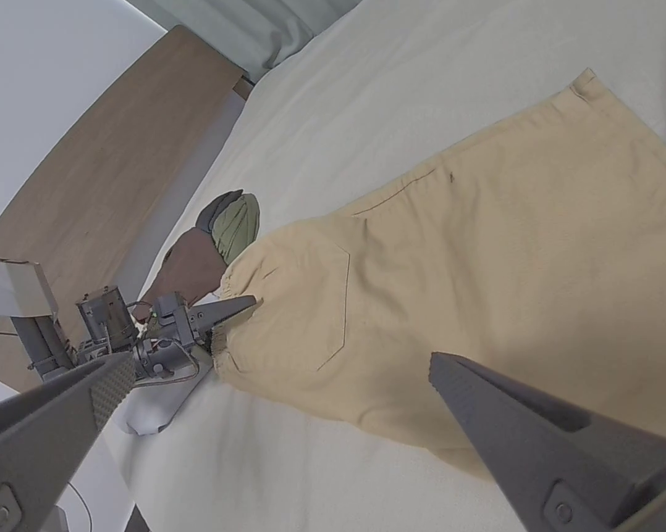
### How distant is the surface at (129,52) from the surface at (345,128)? Give it in centimetres.
114.4 centimeters.

### How much is the distance from the surface at (215,57) to the surface at (244,25)? Give it in centimetres.
21.7 centimeters.

### How far does the surface at (345,128) lie from the point of view of this shot? Give it in centimetres.
50.5 centimeters.

### For this image, determine the depth of the surface at (244,25). Give it in centimetres.
103.1 centimeters.

### what is distance between the surface at (201,234) and the surface at (297,133)
Give it in centimetres.
29.4 centimeters.

